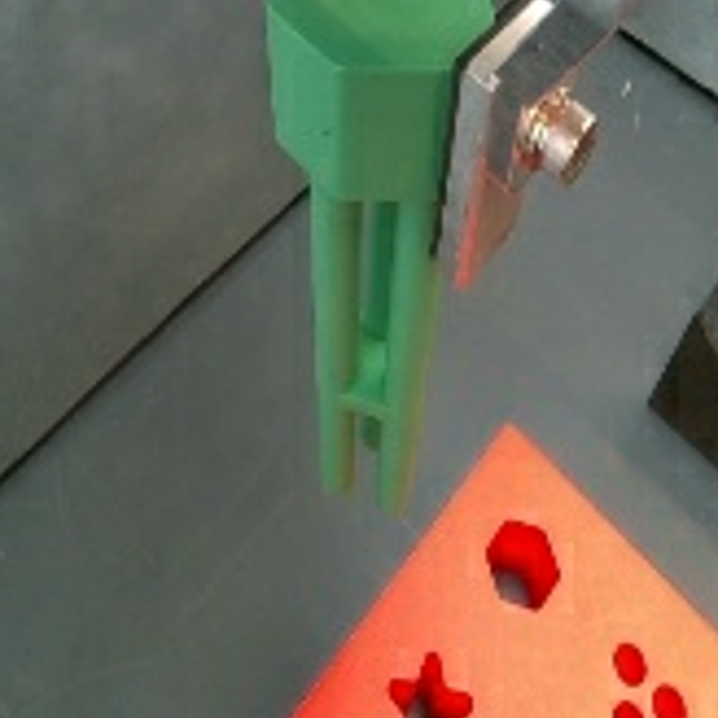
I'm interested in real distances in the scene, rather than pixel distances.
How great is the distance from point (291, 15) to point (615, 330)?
0.379m

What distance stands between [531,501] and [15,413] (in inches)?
11.34

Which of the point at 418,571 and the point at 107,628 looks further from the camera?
the point at 107,628

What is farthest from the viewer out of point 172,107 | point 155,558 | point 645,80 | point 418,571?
point 645,80

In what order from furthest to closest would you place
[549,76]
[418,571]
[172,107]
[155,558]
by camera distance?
[172,107] > [155,558] > [418,571] > [549,76]

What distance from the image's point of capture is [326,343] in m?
0.186

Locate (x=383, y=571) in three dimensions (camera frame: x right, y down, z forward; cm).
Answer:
(1.3, 8.7, 38.1)

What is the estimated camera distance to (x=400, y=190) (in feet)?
0.432

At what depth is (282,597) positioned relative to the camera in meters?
0.373

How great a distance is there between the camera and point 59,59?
388mm

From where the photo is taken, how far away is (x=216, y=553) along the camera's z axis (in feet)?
1.254

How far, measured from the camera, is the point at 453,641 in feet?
1.042

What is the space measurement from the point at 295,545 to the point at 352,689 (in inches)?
3.55

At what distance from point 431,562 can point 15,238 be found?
266mm

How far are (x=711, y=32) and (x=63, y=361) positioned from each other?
532mm

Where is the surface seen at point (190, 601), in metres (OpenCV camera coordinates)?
(-0.090, 0.097, 0.371)

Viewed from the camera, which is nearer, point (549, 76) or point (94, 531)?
point (549, 76)

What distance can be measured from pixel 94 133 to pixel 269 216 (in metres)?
0.122

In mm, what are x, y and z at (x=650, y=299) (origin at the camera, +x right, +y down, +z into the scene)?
(197, -30, 464)

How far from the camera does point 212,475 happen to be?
0.402 m

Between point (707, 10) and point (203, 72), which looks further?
point (707, 10)

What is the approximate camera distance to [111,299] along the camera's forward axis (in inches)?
16.38

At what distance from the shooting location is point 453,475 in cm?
40.6
